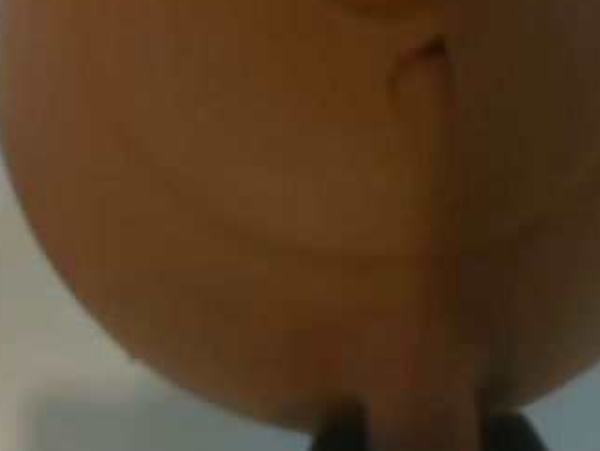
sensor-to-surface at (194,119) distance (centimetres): 13.9
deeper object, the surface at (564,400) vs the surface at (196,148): surface at (564,400)
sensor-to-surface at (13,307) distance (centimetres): 19.1
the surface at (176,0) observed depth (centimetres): 14.2
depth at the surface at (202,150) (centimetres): 13.9
